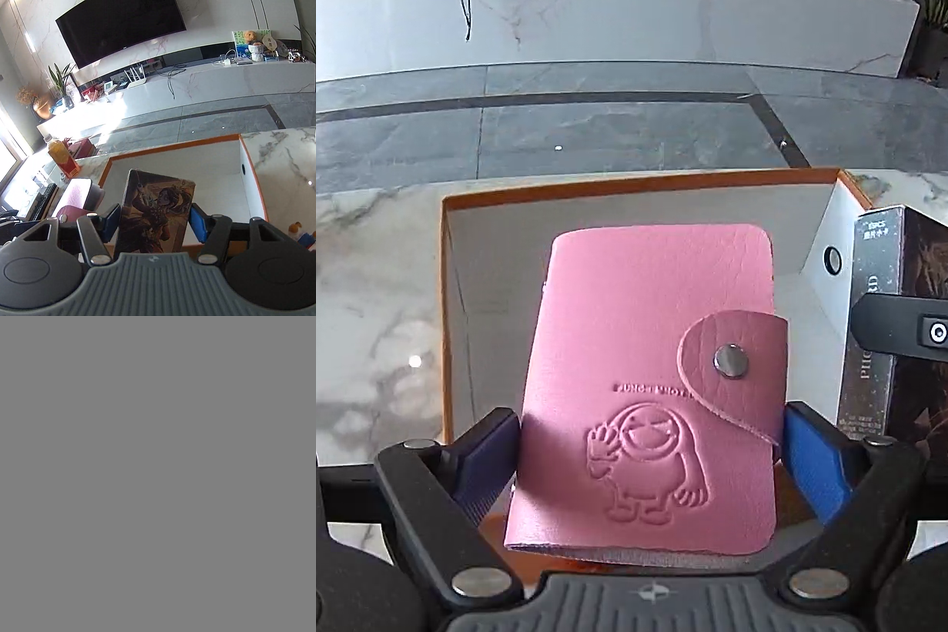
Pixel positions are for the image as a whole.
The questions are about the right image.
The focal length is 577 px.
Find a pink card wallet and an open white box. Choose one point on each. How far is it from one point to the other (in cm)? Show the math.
Pink card wallet: pixel (652, 380), depth ≈ 14.1 cm
Open white box: pixel (636, 203), depth ≈ 39.1 cm
Difference across the image ≈ 7.7 cm
Depth difference = 39.1 − 14.1 = 25.0 cm
Straight-line distance = √(difference across the image² + depth difference²) = √(7.7² + 25.0²) = 26.2 cm
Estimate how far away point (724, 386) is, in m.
0.137
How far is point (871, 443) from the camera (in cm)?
10.0
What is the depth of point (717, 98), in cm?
156.8
